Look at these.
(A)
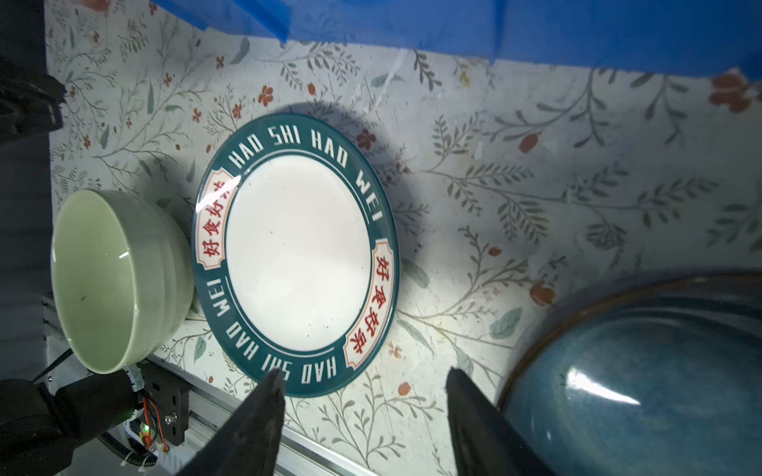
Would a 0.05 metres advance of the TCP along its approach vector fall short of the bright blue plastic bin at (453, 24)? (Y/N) Y
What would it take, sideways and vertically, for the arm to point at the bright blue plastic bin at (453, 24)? Right: 0.045 metres, up: 0.114 metres
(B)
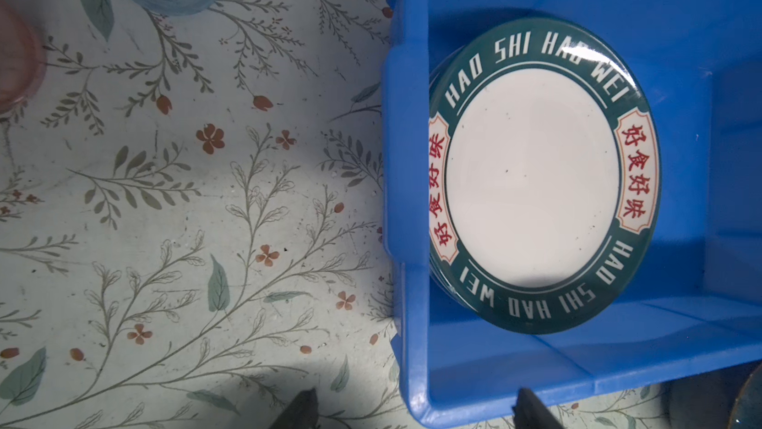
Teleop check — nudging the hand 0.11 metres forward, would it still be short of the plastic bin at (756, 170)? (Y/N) Y
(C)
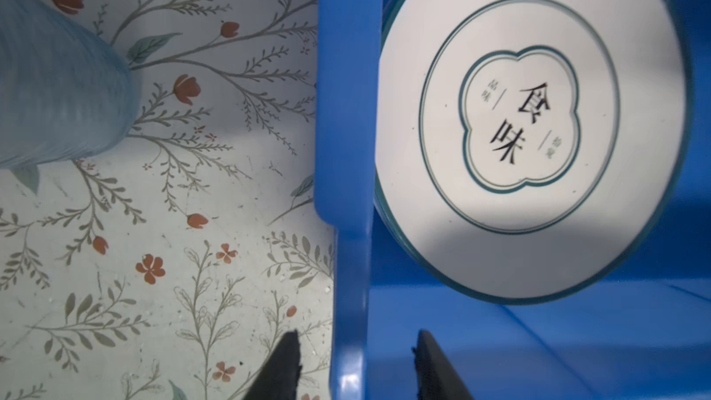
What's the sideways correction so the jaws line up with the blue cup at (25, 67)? Left: 0.112 metres
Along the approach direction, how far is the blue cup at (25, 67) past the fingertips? Roughly 0.047 metres
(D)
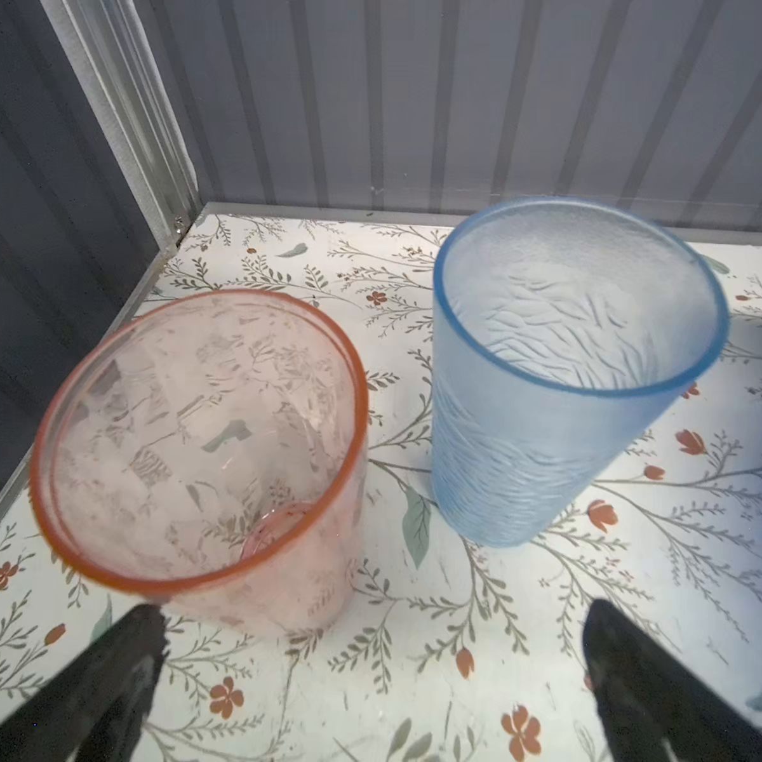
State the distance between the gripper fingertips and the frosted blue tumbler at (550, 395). Roughly 0.068 metres
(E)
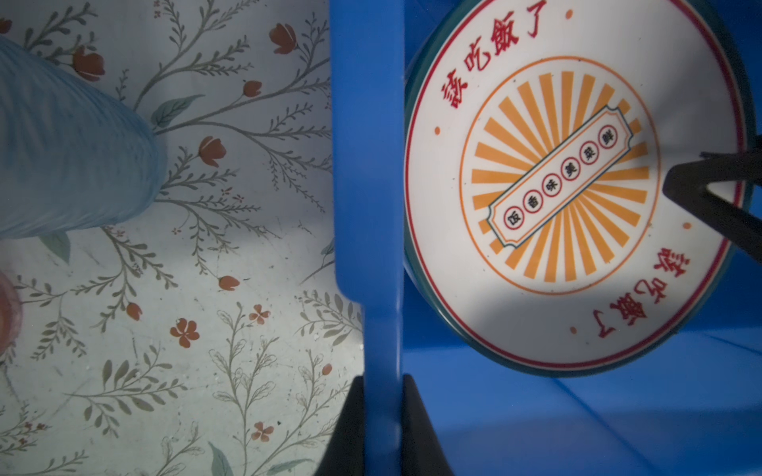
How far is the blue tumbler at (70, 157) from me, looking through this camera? Roughly 0.103 metres
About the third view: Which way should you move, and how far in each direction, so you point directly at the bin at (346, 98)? Left: 0.001 metres, up: 0.067 metres
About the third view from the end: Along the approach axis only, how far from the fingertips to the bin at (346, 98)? Roughly 0.031 metres
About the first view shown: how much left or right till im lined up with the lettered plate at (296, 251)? Left: 0.054 metres
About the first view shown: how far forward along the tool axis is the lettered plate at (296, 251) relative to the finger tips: Roughly 0.123 metres
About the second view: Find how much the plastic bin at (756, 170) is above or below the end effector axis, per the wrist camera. Up: 0.007 metres
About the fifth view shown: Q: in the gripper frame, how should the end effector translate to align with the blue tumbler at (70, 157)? Left: 0.118 metres, up: 0.068 metres
